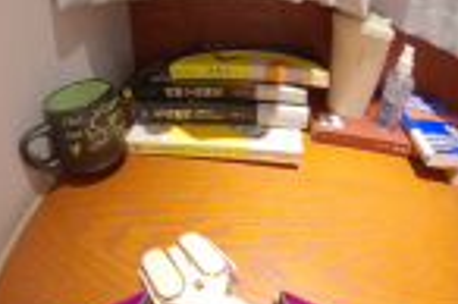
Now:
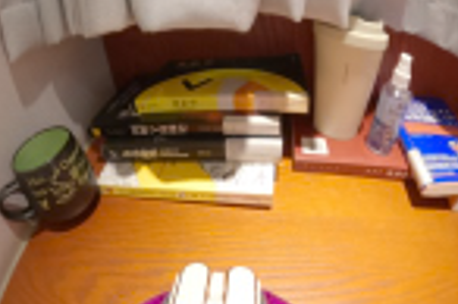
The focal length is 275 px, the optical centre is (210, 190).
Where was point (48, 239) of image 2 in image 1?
[69, 193]
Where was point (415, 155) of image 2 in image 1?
[417, 133]
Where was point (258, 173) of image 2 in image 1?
[288, 135]
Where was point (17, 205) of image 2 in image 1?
[38, 155]
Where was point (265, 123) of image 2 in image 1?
[293, 92]
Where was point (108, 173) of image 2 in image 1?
[136, 132]
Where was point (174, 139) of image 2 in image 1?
[208, 101]
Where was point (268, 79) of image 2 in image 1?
[291, 59]
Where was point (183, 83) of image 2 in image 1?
[214, 56]
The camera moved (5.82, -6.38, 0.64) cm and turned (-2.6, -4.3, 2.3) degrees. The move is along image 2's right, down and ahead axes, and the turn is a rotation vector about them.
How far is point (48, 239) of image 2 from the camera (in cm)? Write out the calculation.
In image 1: (69, 193)
Lens distortion: too large to triangulate
Depth by eye ~ 29.2 cm
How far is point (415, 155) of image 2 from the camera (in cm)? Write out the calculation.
In image 1: (417, 133)
Lens distortion: too large to triangulate
Depth by eye ~ 27.1 cm
